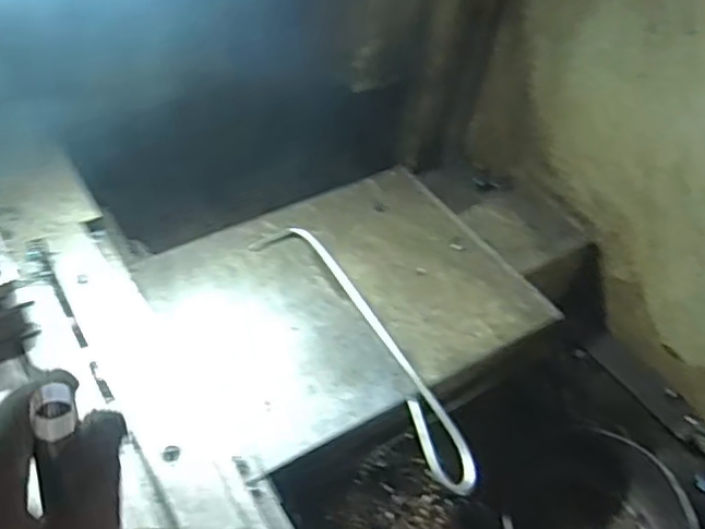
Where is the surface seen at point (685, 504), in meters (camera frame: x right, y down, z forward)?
(0.355, 0.256, 0.827)

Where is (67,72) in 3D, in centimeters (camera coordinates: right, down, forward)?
(-34.8, -23.4, 77.6)

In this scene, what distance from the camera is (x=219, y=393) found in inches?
25.75

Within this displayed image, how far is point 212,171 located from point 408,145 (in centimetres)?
33.1

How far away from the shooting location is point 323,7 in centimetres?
90.7

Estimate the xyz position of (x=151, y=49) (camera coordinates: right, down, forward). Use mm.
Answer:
(-259, -277, 831)

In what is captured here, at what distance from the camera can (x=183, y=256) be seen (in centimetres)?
78.5

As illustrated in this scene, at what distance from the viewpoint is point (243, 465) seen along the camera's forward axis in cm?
62.4

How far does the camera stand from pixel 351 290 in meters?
0.78

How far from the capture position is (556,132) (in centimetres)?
98.1

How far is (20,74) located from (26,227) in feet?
0.69

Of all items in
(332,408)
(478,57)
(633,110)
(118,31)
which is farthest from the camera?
(478,57)

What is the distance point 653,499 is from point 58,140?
2.764ft

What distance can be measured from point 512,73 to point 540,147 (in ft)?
0.37

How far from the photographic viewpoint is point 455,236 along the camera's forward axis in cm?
91.3

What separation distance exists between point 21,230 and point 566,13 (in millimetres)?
706

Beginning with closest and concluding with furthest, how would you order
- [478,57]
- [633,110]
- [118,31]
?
1. [118,31]
2. [633,110]
3. [478,57]

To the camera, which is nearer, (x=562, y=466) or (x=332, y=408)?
(x=332, y=408)

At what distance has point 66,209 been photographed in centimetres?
69.3

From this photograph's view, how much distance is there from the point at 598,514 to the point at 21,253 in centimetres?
76.0

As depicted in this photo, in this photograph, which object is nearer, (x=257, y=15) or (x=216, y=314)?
(x=216, y=314)

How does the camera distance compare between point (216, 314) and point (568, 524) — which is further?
point (568, 524)

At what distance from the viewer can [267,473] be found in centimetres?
62.4
